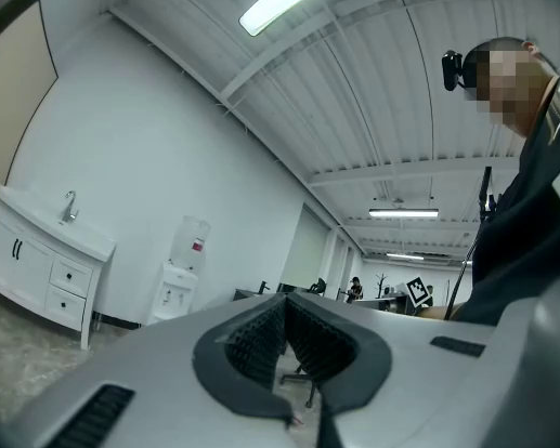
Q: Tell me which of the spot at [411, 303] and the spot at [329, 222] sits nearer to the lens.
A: the spot at [411, 303]
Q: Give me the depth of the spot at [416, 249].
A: 3.92 m
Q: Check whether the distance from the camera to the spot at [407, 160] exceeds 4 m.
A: no
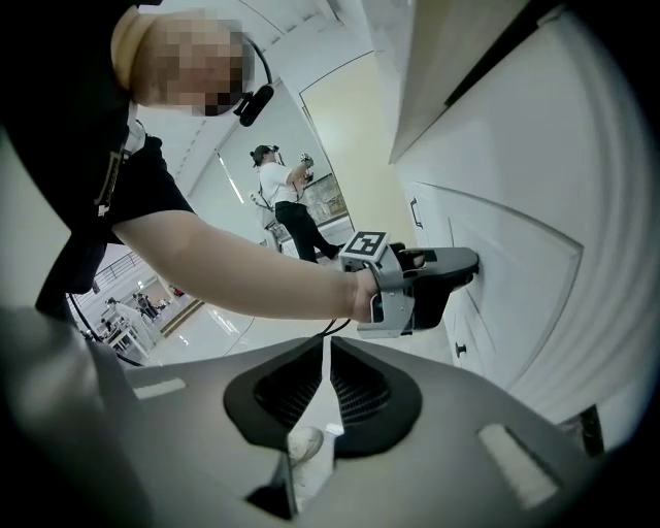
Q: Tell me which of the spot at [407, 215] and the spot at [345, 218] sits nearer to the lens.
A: the spot at [407, 215]
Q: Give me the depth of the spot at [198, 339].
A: 1.68 m
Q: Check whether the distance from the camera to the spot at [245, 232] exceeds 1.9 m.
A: yes
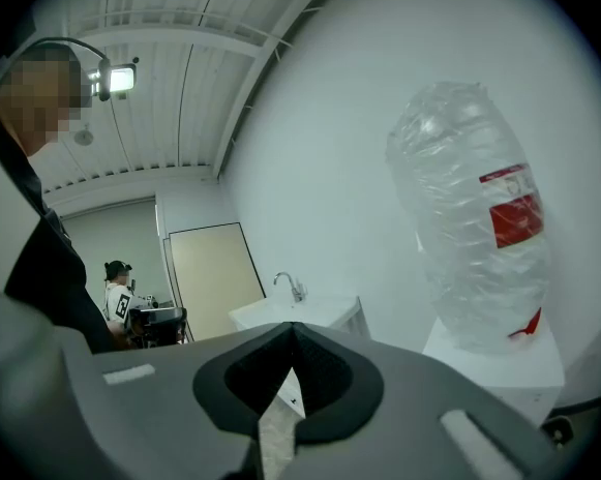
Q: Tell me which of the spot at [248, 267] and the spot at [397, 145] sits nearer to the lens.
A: the spot at [397, 145]
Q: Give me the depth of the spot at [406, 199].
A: 0.28 m
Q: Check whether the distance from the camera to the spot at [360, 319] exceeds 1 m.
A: no
